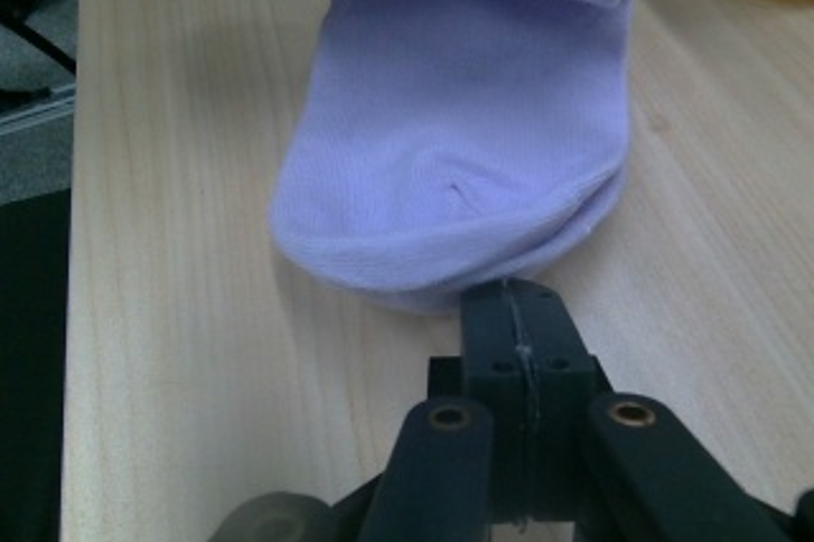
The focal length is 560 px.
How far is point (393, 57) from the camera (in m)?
0.124
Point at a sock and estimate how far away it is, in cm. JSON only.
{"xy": [451, 176], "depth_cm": 10.7}
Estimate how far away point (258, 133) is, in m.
0.154
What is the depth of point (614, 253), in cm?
12.5
